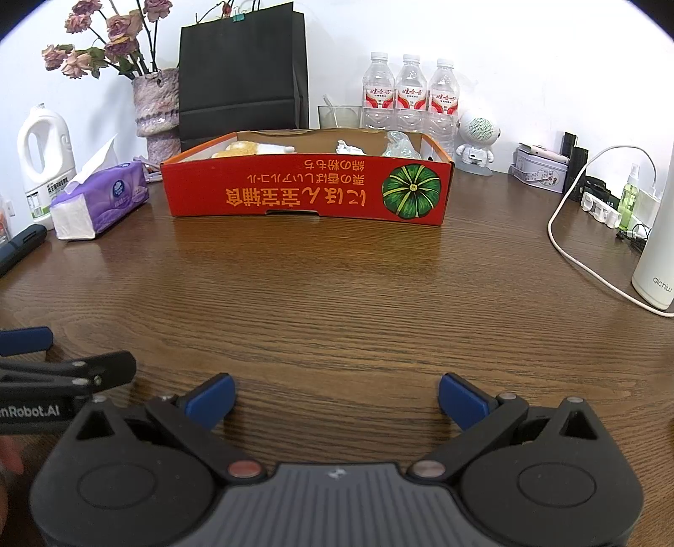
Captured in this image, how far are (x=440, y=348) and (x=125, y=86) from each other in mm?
961

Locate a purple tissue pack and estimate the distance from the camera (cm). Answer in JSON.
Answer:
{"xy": [101, 202], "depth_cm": 30.7}

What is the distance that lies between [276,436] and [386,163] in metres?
0.252

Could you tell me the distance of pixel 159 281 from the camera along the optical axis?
0.764 feet

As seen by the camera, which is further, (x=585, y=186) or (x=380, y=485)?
(x=585, y=186)

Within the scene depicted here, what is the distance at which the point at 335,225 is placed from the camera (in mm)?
309

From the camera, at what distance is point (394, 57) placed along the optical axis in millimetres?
471

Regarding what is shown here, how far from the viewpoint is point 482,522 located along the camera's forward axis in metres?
0.039

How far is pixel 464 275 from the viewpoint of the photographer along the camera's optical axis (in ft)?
0.791

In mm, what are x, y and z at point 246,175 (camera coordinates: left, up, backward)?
(96, 133, -298)

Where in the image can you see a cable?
(549,227)

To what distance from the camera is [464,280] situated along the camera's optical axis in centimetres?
23.6

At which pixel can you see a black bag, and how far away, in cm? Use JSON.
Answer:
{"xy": [242, 72], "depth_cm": 44.0}

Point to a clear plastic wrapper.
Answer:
[398, 145]

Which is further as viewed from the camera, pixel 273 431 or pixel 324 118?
pixel 324 118

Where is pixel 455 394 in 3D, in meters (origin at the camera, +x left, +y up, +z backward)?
(-0.046, -0.036, -0.115)

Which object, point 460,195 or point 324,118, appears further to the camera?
point 324,118

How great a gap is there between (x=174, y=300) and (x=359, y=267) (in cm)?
14.8

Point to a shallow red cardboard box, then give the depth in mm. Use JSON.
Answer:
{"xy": [308, 189], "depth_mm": 305}

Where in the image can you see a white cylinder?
(657, 253)

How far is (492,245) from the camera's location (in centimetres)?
28.7

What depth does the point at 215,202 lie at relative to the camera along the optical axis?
12.76 inches

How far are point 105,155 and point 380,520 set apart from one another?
1.611 feet
